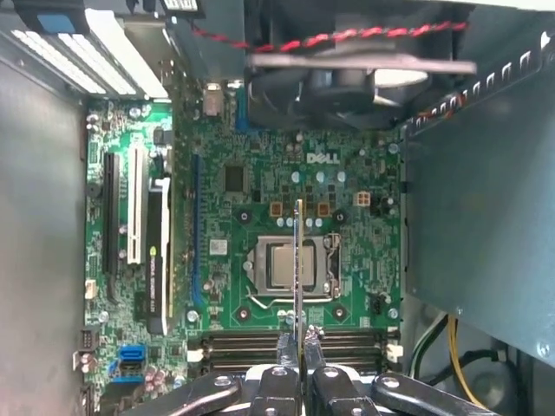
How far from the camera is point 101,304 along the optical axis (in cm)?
25.8

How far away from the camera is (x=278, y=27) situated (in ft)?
0.422

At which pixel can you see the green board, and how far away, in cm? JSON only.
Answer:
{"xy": [347, 173], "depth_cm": 27.4}

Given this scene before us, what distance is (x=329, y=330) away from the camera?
0.269 metres

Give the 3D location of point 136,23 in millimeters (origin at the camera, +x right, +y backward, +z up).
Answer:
(-66, -159, 89)

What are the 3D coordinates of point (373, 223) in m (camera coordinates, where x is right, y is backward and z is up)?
(0.078, -0.275, -0.008)

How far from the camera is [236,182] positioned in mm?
268

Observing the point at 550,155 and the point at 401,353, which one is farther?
the point at 401,353

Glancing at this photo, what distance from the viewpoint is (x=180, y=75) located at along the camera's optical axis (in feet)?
0.686

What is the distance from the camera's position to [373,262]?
275 millimetres

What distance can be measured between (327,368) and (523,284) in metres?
0.111

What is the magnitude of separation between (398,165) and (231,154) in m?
0.134

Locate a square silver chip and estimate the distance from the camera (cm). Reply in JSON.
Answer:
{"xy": [276, 265], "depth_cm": 26.3}

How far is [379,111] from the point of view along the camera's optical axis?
20.1cm

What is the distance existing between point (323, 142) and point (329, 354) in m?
0.165

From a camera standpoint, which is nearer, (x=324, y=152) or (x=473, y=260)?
(x=473, y=260)

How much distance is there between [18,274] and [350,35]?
0.211 m

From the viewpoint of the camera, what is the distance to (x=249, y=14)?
0.430ft

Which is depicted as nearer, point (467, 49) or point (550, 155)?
point (550, 155)
